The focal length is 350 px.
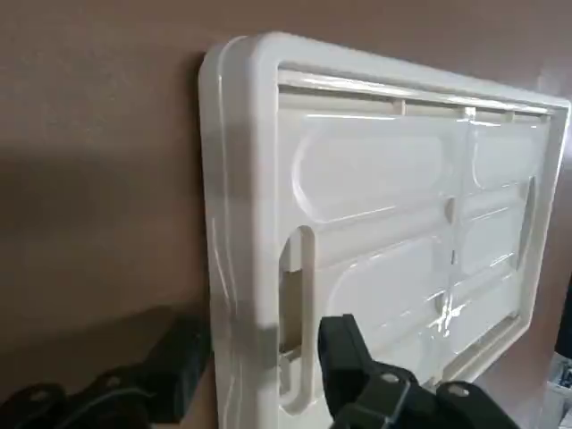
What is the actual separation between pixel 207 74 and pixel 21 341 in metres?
0.134

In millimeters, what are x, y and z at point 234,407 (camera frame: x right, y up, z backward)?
(-29, -101, -183)

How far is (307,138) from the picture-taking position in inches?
6.72

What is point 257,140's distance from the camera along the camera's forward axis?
0.138 meters

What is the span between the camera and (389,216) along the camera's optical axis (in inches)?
8.93

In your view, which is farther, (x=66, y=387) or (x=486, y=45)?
(x=486, y=45)

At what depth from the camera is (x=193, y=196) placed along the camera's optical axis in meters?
0.173

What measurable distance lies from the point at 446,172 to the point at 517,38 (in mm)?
236

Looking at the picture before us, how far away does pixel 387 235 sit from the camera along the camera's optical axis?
0.752 feet

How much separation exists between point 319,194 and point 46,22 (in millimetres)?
133

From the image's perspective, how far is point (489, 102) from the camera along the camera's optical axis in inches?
10.81

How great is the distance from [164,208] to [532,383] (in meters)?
0.822

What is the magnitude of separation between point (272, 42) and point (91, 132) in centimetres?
8.1

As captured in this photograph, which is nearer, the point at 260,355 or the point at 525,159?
the point at 260,355

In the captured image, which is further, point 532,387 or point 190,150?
point 532,387

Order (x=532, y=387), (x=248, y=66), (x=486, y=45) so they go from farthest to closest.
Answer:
1. (x=532, y=387)
2. (x=486, y=45)
3. (x=248, y=66)

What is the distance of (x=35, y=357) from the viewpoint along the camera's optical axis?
141mm

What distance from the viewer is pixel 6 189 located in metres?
0.126

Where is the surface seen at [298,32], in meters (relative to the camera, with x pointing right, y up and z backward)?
(0.006, 0.105, -0.195)

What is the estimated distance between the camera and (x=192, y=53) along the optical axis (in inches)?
6.30

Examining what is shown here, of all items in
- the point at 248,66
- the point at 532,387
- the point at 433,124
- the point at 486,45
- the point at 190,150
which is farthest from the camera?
the point at 532,387

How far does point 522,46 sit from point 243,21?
1.214 ft

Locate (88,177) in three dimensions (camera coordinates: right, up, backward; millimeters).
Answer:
(-83, 17, -142)
